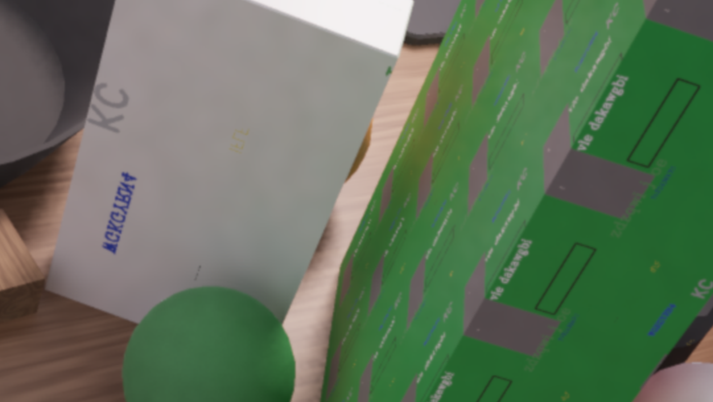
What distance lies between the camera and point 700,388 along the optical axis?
52.9cm

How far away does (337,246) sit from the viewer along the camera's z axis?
0.621 metres

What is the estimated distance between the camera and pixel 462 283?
368 mm

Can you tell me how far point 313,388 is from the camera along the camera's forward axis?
0.553 m

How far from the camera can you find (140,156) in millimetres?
487

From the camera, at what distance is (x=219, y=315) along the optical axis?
475 mm

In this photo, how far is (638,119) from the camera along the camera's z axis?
29.9cm

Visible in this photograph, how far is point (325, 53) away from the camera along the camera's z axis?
1.456 feet
